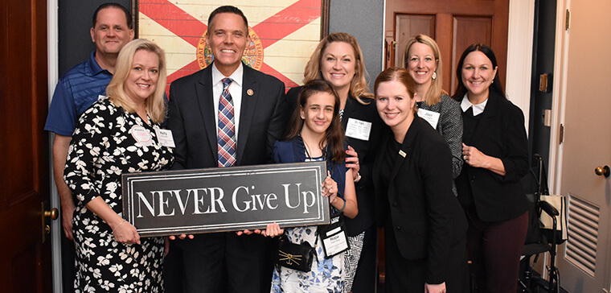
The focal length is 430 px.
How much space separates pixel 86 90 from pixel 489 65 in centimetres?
218

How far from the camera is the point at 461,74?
8.29 ft

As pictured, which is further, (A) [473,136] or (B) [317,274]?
(A) [473,136]

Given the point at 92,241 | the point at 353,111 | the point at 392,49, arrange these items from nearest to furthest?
the point at 92,241, the point at 353,111, the point at 392,49

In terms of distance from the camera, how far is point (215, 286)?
2.17 metres

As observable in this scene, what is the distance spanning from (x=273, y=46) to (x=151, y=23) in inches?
31.1

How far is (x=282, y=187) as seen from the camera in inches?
74.6

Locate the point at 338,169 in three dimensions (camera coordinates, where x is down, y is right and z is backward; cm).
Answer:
(11, 16, -210)

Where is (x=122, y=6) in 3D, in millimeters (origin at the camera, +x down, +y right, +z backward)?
(-795, -1043, -2471)

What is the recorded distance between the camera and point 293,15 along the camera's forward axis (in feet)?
9.24

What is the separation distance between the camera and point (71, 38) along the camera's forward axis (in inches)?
107

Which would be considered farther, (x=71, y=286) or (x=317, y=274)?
(x=71, y=286)

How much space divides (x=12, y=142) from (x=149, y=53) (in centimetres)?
70

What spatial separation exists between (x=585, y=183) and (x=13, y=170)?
357 cm

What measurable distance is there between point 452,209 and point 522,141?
2.65 ft

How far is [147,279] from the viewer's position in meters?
2.01

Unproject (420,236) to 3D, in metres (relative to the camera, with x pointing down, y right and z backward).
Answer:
(0.40, 0.51, -1.95)

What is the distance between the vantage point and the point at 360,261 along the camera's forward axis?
8.03 ft

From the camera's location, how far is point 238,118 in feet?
7.36

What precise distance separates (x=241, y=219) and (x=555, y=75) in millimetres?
2961

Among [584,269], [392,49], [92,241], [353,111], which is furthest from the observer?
[392,49]

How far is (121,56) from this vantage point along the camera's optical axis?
2.01 metres
